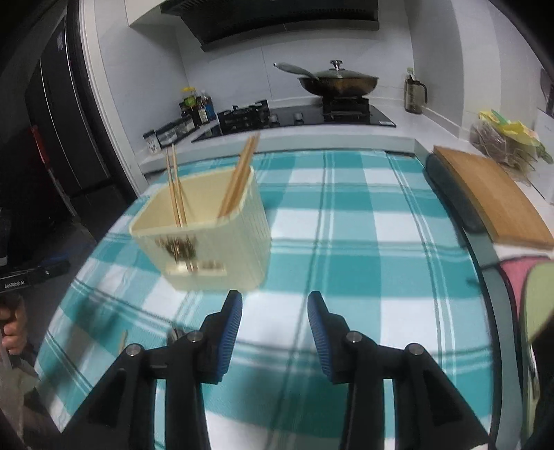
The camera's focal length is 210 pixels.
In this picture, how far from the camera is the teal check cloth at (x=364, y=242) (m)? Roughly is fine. Roughly 0.31 meters.
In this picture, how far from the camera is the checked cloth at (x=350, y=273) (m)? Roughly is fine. Roughly 0.28 meters.
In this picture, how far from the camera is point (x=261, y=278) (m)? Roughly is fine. Roughly 0.28 meters.
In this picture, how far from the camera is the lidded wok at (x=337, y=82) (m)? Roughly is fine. Roughly 0.56 meters.
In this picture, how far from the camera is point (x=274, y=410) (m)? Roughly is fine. Roughly 0.17 meters.
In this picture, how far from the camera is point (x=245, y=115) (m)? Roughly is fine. Roughly 0.77 meters.
